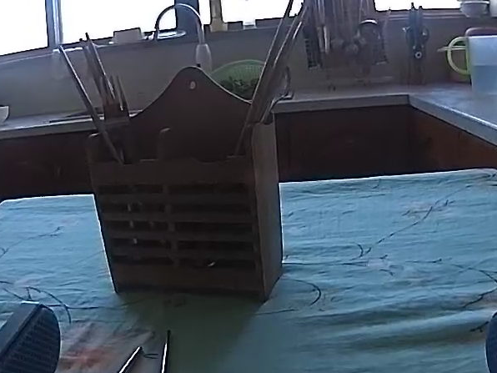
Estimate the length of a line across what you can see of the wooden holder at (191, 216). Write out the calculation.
True size ≈ 18.7 cm
Edge pixels: (177, 74), (191, 290)
Size in the image = √((191 − 177)² + (290 − 74)²) = 216 px
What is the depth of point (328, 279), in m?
0.42
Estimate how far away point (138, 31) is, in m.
2.05
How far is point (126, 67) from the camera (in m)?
2.01
